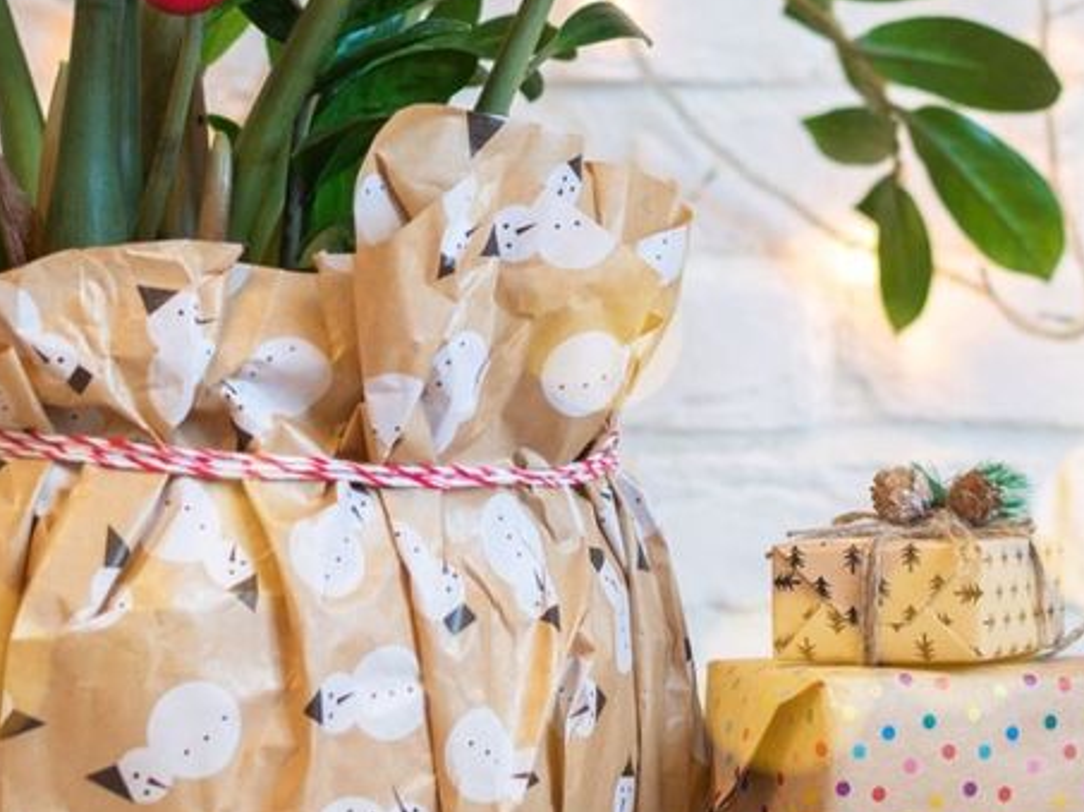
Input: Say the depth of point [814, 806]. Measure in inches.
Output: 42.9 inches
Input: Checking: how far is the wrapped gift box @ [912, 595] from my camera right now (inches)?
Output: 44.2 inches
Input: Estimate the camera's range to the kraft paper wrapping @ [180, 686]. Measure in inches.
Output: 40.7 inches
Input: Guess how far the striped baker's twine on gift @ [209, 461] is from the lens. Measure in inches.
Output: 41.7 inches
